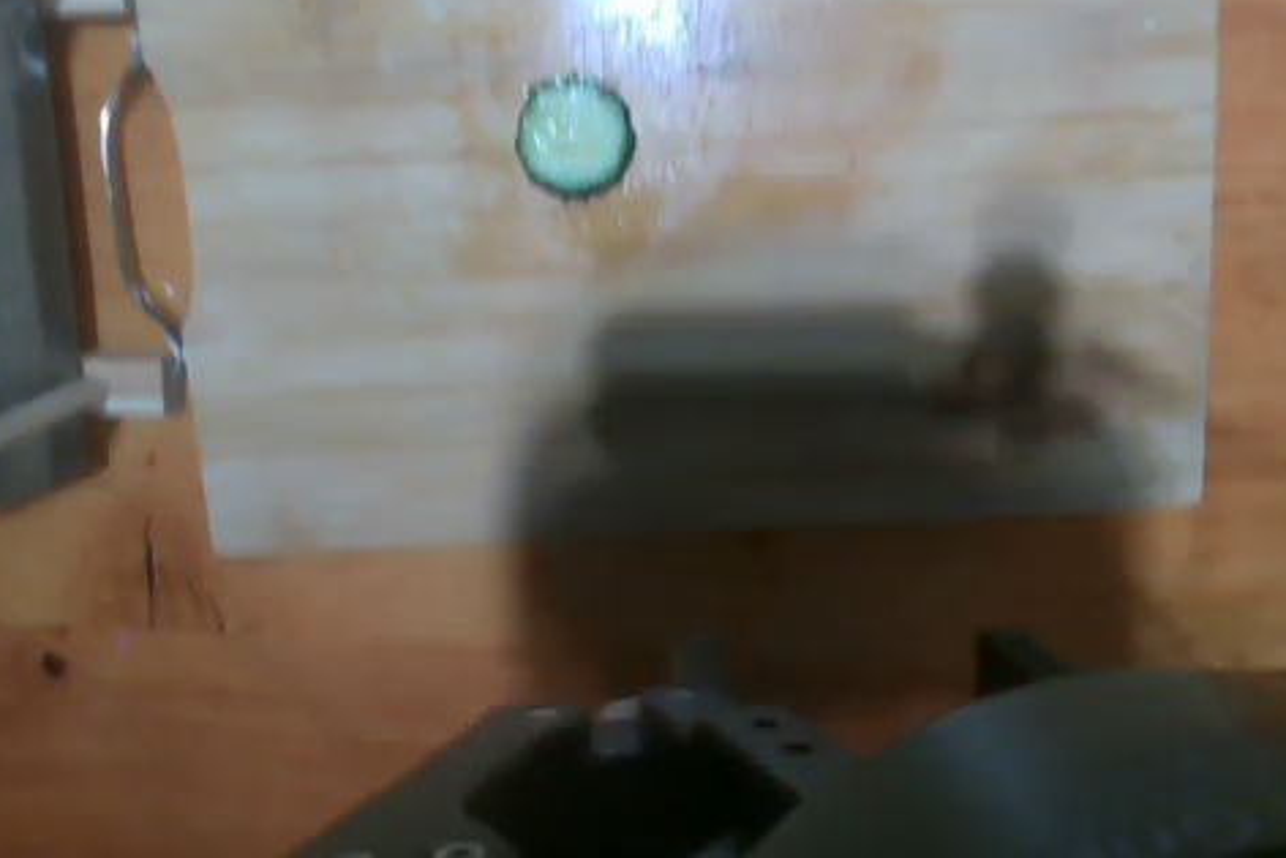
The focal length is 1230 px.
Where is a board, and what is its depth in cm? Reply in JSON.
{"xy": [859, 325], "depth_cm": 40.1}
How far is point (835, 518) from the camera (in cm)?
41.5
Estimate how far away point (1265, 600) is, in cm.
43.5
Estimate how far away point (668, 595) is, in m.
0.436
